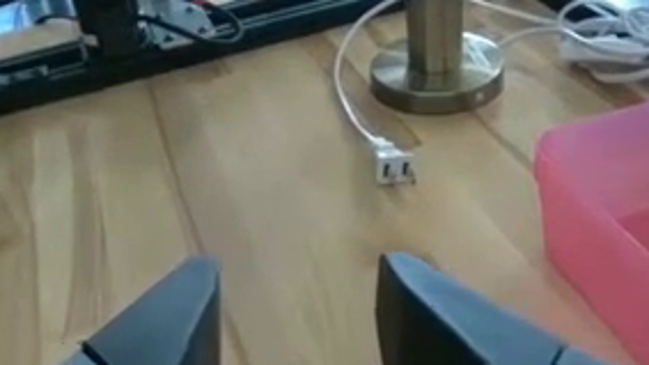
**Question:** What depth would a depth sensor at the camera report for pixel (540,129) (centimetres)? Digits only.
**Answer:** 51.6

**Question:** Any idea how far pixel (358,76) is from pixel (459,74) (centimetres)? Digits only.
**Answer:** 8.3

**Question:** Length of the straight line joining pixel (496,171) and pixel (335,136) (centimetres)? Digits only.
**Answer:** 11.4

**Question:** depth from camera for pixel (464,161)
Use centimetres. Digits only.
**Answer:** 49.5

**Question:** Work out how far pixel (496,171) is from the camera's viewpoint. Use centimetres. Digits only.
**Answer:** 48.3

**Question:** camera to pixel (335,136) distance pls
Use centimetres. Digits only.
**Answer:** 53.2

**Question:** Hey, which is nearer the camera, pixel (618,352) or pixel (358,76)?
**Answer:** pixel (618,352)

